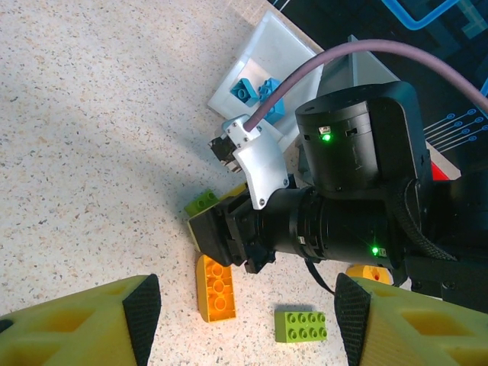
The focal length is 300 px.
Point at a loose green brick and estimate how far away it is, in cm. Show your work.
Location: (300, 325)
Opposite edges: (300, 311), (300, 341)
Apparent size = 341 - 311 = 30 px
Actual size ≈ 3.2 cm
Depth = focal length × actual size / apparent size = 300 × 3.2 / 30 = 32.0 cm
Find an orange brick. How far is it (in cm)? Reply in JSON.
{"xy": [216, 288], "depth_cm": 29.9}
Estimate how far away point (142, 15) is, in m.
0.396
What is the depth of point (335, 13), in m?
0.604
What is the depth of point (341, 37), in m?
0.644
